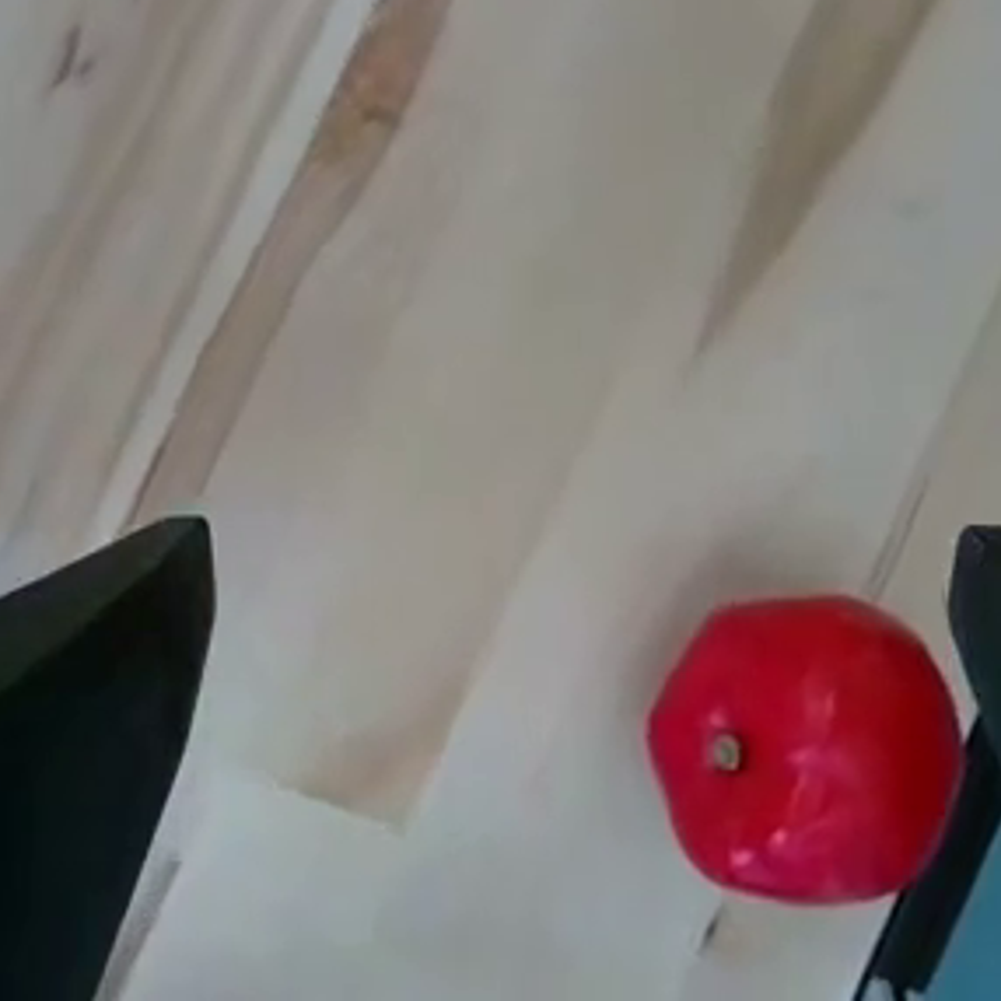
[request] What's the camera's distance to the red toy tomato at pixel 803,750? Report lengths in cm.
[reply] The distance between the camera and the red toy tomato at pixel 803,750 comes out to 22.8 centimeters.
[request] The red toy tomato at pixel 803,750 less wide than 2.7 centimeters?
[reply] No
